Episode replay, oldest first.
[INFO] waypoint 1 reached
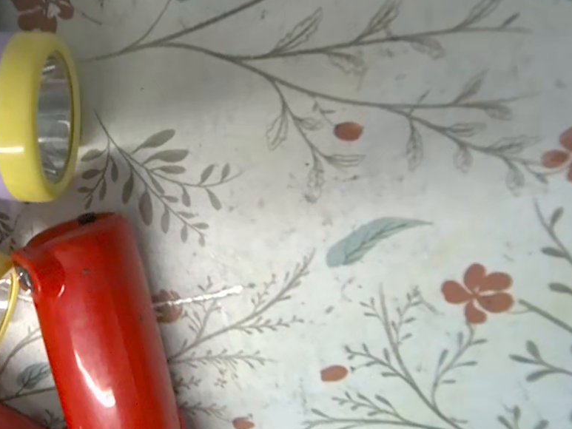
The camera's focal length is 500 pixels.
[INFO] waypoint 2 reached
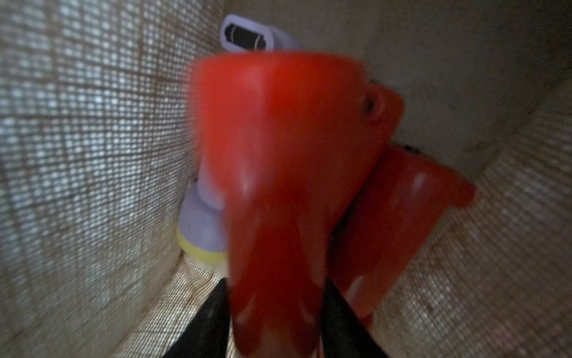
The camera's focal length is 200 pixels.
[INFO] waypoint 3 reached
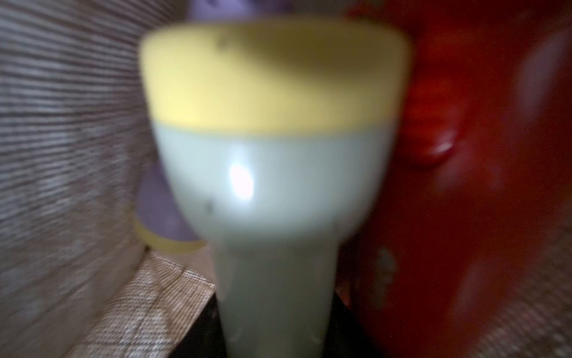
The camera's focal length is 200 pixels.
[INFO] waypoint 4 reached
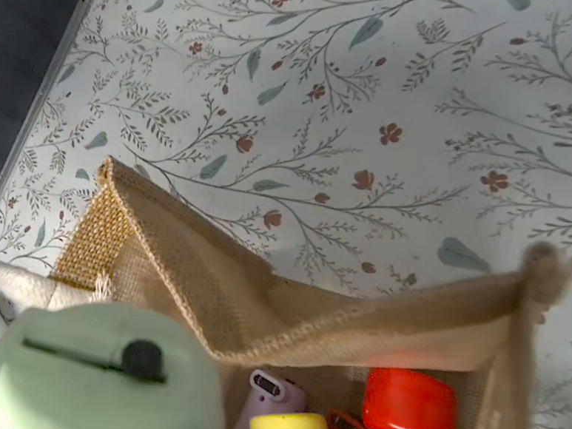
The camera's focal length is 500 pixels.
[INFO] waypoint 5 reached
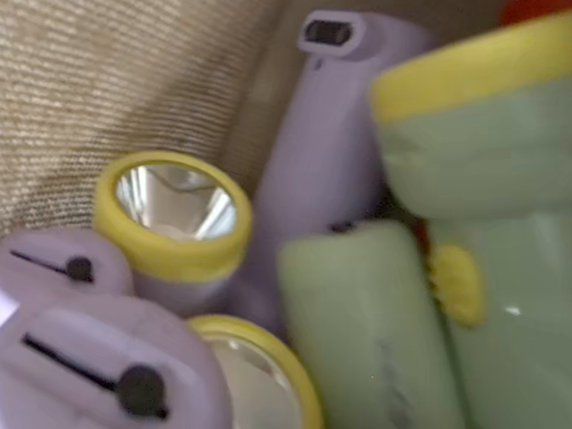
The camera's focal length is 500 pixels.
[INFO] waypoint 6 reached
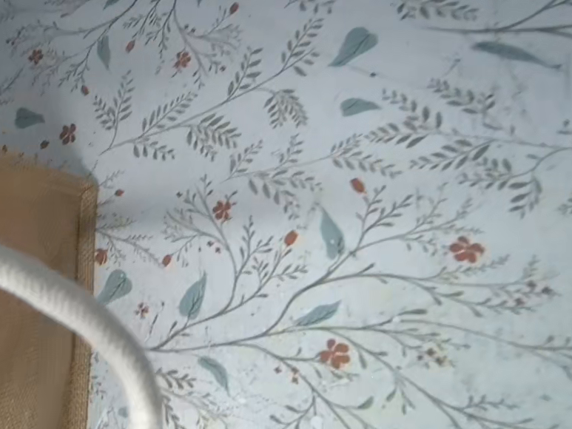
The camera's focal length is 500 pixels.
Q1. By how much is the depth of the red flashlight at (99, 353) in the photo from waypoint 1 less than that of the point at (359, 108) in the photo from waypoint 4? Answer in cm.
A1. 31.5

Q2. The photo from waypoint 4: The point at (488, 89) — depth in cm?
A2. 43.2

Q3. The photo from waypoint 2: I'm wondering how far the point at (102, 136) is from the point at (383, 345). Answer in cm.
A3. 17.2

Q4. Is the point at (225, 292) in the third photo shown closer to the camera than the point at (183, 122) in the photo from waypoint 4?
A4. yep

